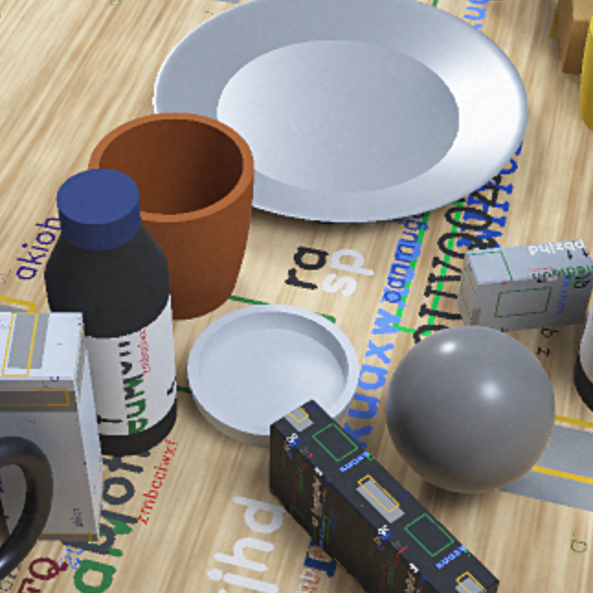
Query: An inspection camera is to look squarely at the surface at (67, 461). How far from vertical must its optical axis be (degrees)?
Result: 90
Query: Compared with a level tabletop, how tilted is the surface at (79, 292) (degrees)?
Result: 67
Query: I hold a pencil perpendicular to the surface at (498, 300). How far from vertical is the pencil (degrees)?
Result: 90
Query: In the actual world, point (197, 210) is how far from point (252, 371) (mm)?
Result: 93
